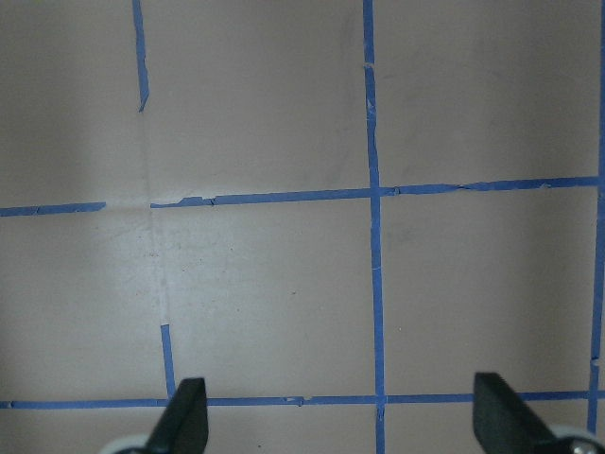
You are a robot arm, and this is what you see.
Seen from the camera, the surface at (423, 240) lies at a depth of 0.484m.
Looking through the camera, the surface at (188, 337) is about 0.518m away.
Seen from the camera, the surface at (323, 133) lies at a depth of 0.476m.
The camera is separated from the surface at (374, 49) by 0.461m.
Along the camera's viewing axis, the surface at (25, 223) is 0.512m out.
